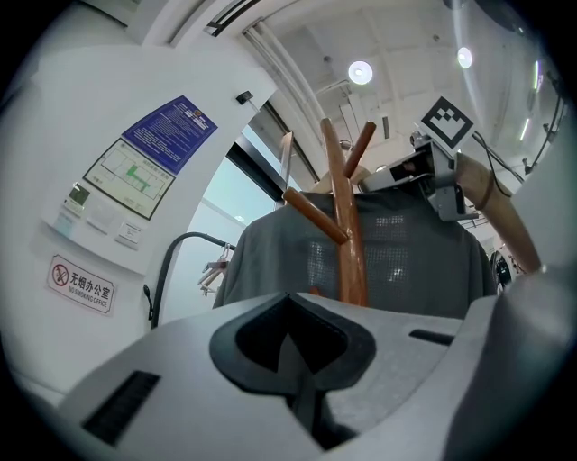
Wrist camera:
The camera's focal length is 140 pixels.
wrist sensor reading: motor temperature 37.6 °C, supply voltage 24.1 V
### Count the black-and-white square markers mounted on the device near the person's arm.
One

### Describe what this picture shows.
A fisheye view from a gripper looks up at a brown post with short pegs in front of dark grey cloth, with a person's arm at the right and notices on a white wall at the left.

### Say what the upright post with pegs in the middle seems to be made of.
Wood

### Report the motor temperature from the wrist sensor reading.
The motor temperature is 37.6 °C.

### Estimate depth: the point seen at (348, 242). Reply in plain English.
The estimated depth of the point seen at (348, 242) from the camera is 6.1 inches.

